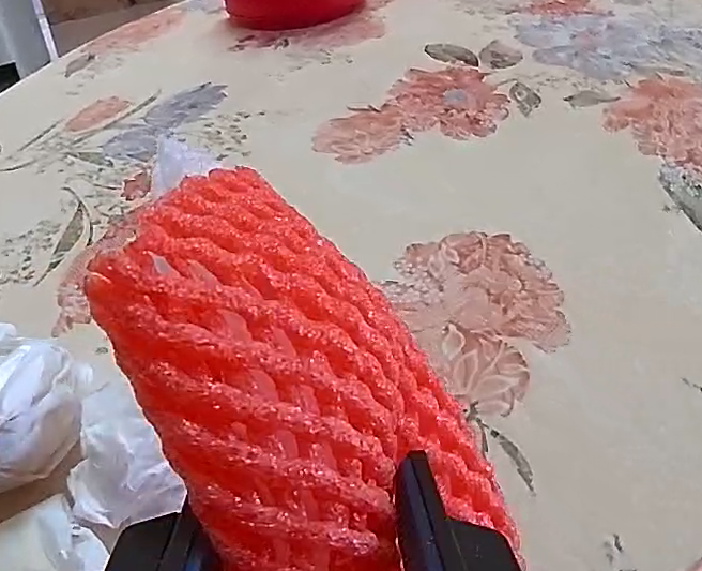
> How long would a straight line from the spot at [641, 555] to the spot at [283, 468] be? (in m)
~0.149 meters
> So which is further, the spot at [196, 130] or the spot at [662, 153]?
The spot at [196, 130]
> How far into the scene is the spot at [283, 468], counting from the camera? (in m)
~0.098 meters
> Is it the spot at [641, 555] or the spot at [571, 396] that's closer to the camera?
The spot at [641, 555]
